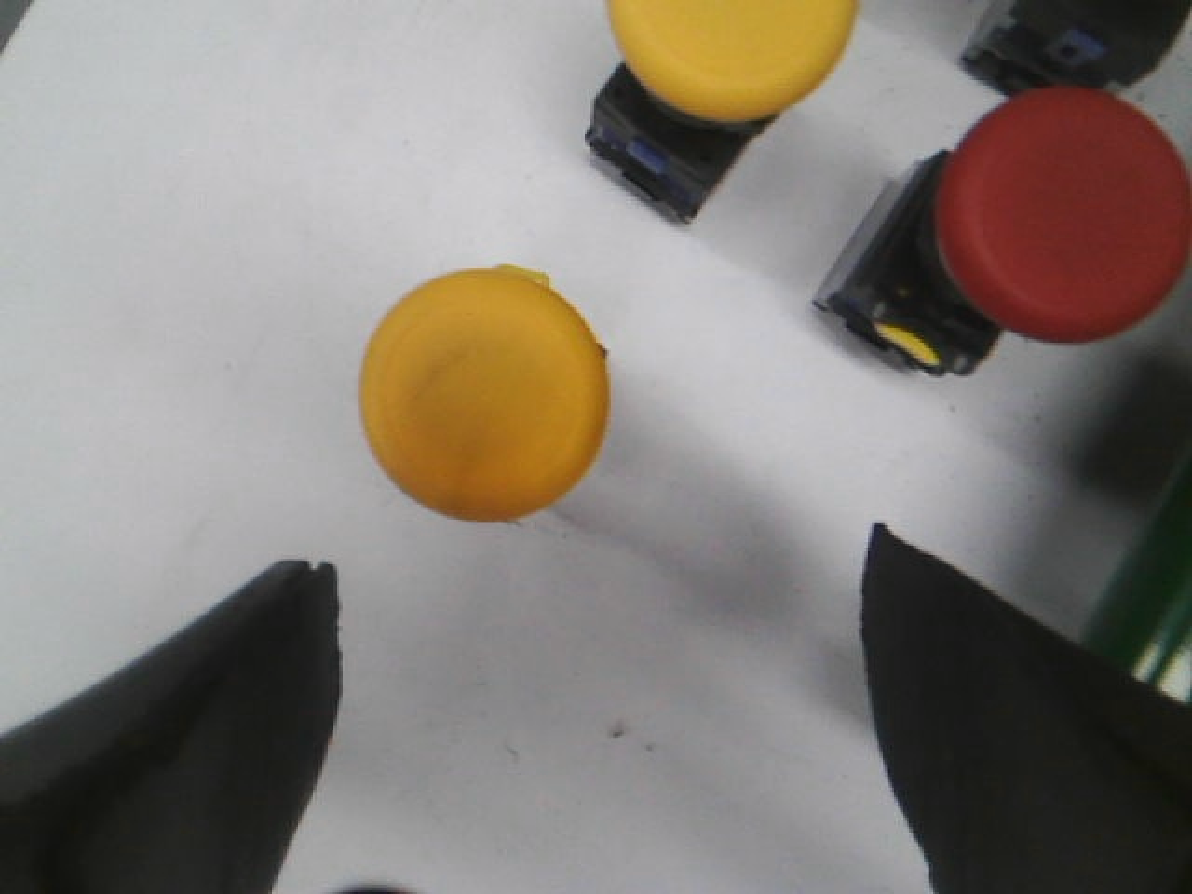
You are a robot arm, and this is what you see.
**Question:** Does the yellow button at column 483, row 395 measure less than 2 cm from side to side? (Y/N)
**Answer:** N

**Question:** What's the depth of the red button at column 1064, row 211 in this frame in centimetres?
**Answer:** Roughly 14.0 cm.

**Question:** how far is it the yellow button at column 483, row 395 to the red button at column 1064, row 211
Give it in centimetres.
**Answer:** Roughly 9.2 cm in a straight line.

